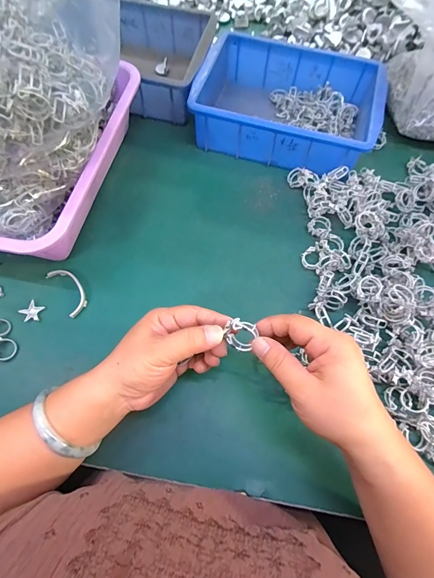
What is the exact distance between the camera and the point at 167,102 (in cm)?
46.4

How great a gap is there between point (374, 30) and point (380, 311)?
0.47 metres

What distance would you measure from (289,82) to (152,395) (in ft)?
1.64

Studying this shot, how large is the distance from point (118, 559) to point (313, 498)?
0.19 metres

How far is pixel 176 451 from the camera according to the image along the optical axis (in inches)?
11.99

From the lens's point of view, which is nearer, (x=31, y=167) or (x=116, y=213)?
(x=31, y=167)

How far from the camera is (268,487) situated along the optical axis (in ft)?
0.98

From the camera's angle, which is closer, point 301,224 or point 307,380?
point 307,380

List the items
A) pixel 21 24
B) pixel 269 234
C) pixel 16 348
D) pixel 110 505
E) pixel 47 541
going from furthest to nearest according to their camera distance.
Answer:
1. pixel 269 234
2. pixel 16 348
3. pixel 21 24
4. pixel 110 505
5. pixel 47 541

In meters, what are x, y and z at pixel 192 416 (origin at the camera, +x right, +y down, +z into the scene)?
(-0.025, 0.127, 0.320)

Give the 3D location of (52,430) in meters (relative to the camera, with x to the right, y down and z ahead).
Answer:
(-0.131, 0.112, 0.256)

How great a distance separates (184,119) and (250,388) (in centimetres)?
39.4

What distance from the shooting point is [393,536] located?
230 mm

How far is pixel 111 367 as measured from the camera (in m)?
0.26

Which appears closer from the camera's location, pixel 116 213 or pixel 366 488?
pixel 366 488

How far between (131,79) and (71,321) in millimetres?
311

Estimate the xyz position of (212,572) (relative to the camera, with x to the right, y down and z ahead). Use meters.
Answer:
(-0.002, 0.162, 0.183)

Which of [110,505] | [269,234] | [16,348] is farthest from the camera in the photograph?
[269,234]

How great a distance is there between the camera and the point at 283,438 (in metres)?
0.32

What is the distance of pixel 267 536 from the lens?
21.8 cm

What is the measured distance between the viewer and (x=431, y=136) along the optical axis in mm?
455

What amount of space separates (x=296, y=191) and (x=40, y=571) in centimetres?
44.1

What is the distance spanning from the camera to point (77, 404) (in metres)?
0.26
